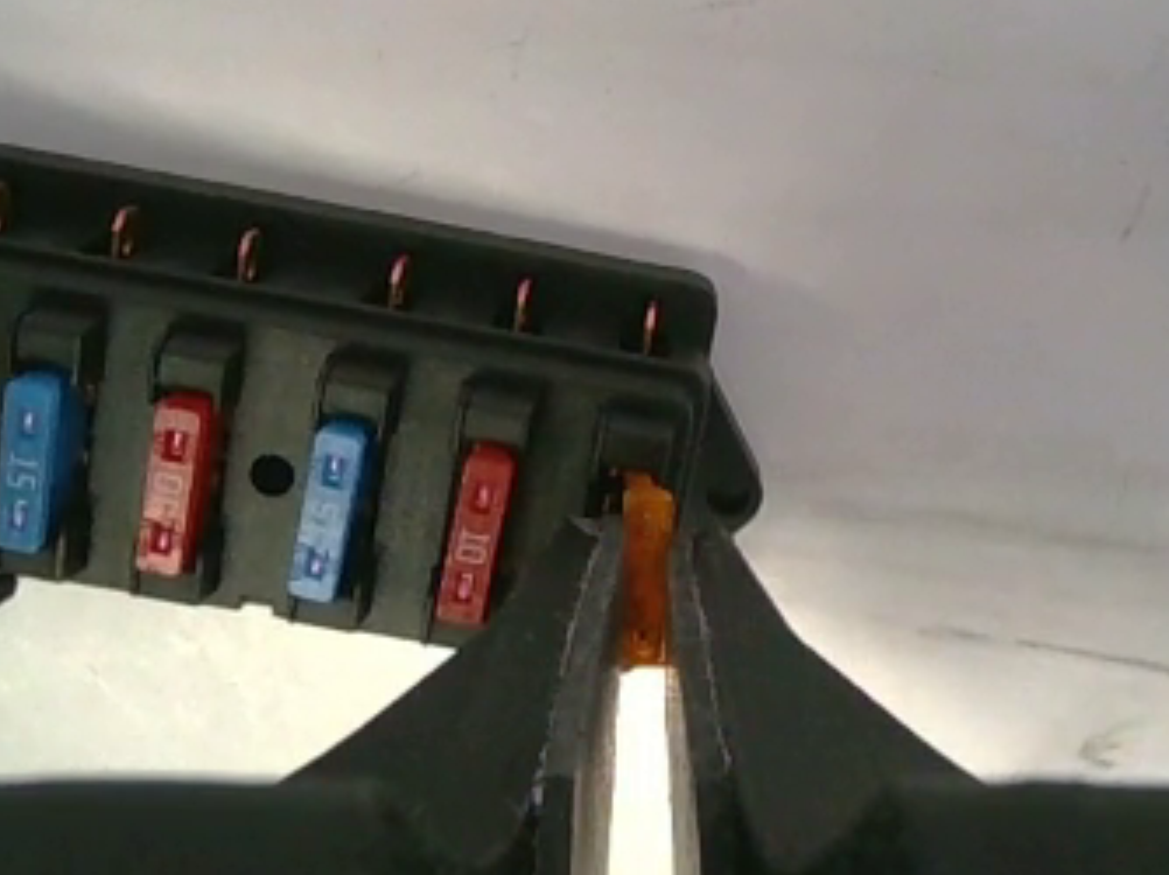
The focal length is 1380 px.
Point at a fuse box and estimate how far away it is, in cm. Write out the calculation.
Pixel: (162, 386)
Endpoints: (272, 607), (341, 207)
Span in the image = sqrt((341 - 272)^2 + (607 - 207)^2) = 406 px
True span: about 4.7 cm
Depth = focal length * true span / span in the image = 1380 * 4.7 / 406 = 16.0 cm
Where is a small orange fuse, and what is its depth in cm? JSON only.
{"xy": [645, 502], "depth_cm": 15.1}
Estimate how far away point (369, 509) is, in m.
0.155
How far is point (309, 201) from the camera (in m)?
0.160
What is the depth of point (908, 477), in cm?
17.7
